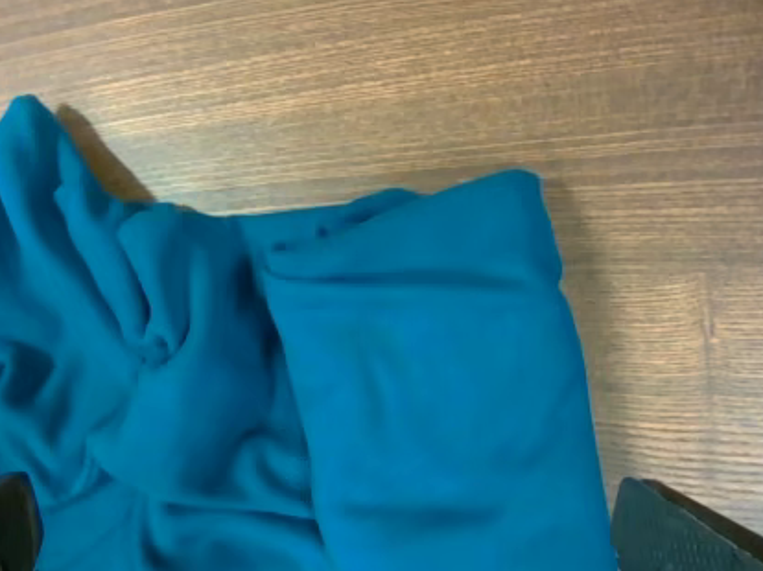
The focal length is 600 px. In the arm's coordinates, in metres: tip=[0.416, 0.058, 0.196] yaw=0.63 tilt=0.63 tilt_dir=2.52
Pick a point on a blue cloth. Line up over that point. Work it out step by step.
Blue cloth: at (277, 387)
Going straight down, the gripper lands at: (428, 431)
Offset right in the picture ~ -0.080 m
Offset up in the picture ~ 0.018 m
Picture right, in the arm's axes = (cos(yaw), sin(yaw)) = (cos(0.63), sin(0.63)) = (0.808, 0.589)
Picture up, in the arm's axes = (-sin(yaw), cos(yaw)) = (-0.589, 0.808)
Move = offset right * picture right + offset up * picture up = -0.080 * (0.808, 0.589) + 0.018 * (-0.589, 0.808) = (-0.075, -0.033) m
New position = tip + move = (0.416, 0.058) + (-0.075, -0.033) = (0.341, 0.025) m
Length of the move = sqrt((-0.075)**2 + (-0.033)**2) = 0.082 m
Already lined up (within 0.02 m)? 0.082 >= 0.02, so no
